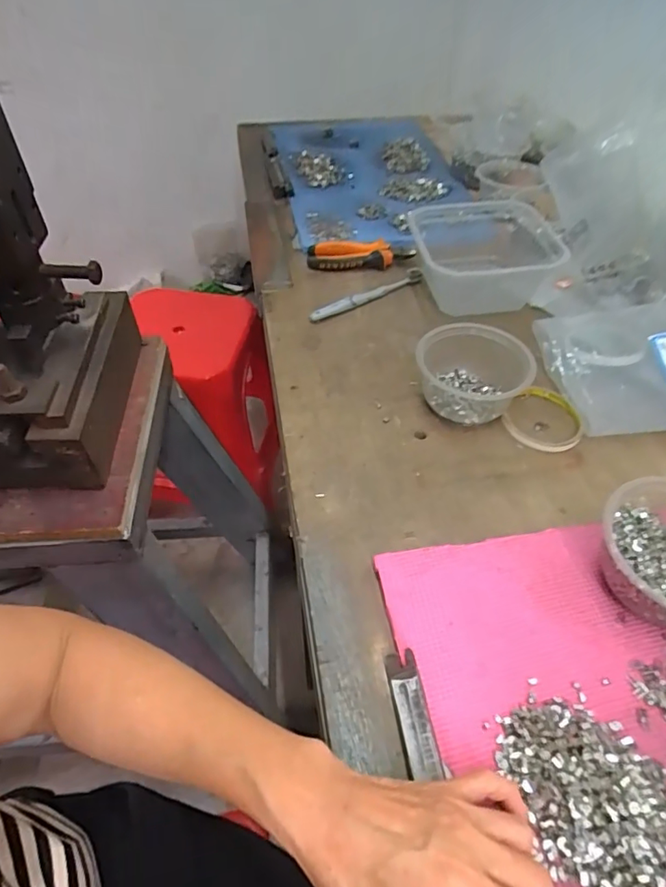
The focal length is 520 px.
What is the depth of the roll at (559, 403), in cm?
54.1
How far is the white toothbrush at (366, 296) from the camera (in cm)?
68.1
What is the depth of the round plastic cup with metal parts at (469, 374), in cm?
54.2
